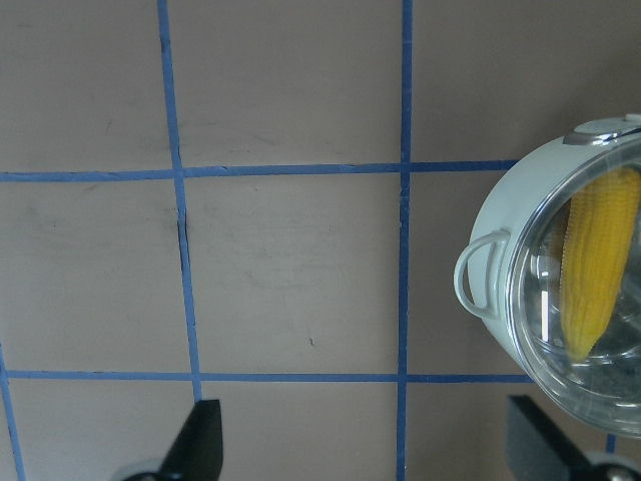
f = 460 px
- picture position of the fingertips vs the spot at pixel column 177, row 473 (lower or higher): Higher.
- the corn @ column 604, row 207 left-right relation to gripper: Right.
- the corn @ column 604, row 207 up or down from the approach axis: Up.
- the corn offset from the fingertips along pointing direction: 23 centimetres.
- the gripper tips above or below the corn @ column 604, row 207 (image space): Below.
